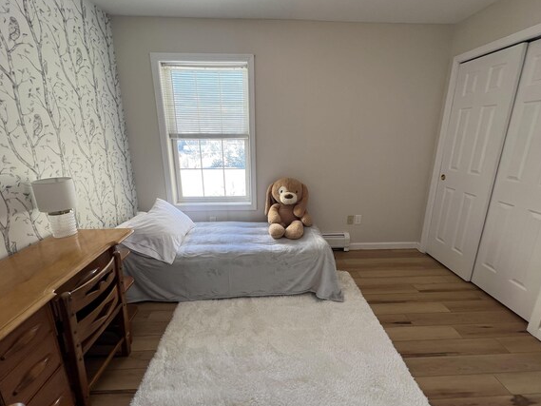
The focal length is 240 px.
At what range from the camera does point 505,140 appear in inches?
77.1

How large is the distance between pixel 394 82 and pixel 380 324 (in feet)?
7.56

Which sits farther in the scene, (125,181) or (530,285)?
(125,181)

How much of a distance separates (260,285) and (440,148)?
2354 millimetres

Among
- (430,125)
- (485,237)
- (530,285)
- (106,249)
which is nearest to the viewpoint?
(106,249)

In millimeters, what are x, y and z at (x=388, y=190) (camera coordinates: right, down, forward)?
(1370, -145, 2814)

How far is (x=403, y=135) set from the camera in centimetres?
264

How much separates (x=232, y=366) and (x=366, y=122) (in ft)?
8.22

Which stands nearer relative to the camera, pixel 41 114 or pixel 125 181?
pixel 41 114

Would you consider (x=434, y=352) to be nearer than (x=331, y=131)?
Yes

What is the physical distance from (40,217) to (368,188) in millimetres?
2883

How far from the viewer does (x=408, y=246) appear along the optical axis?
3.01 meters

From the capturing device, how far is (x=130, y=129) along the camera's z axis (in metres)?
2.55

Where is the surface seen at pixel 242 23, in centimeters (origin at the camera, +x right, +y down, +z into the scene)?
(-26, -171, 230)

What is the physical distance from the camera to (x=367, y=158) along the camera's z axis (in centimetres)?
270

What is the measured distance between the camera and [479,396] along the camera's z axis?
4.45 feet

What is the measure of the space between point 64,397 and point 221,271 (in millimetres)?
1131

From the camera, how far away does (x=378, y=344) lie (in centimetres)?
165

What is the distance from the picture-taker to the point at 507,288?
1976mm

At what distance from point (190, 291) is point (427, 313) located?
1.94 metres

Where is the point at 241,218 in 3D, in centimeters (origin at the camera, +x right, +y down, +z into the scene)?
(-34, 18, 286)

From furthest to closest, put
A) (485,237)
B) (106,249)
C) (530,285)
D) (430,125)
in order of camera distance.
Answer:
(430,125) → (485,237) → (530,285) → (106,249)

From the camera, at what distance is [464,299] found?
212cm
